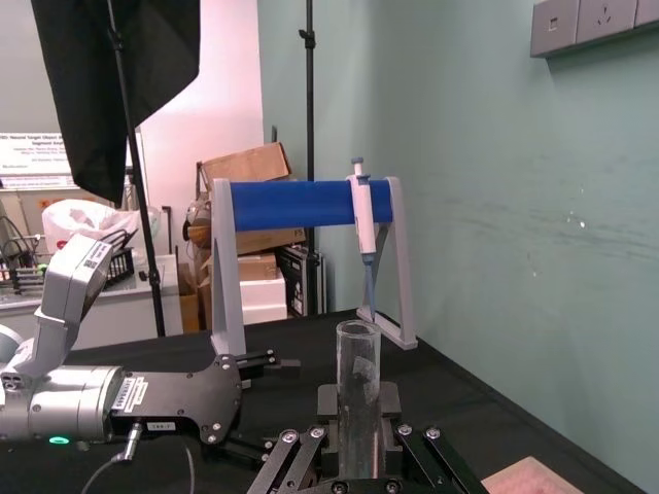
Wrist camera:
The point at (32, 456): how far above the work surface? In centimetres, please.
approximately 0 centimetres

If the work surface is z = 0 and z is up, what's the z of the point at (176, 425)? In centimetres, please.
approximately 11 centimetres

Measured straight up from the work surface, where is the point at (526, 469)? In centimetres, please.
approximately 6 centimetres

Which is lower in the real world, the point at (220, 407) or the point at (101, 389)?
the point at (220, 407)

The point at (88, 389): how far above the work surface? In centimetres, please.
approximately 15 centimetres

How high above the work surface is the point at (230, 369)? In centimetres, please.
approximately 13 centimetres

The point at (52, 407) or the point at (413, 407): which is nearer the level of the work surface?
the point at (413, 407)

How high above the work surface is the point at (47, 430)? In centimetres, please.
approximately 12 centimetres

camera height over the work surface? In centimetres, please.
approximately 32 centimetres

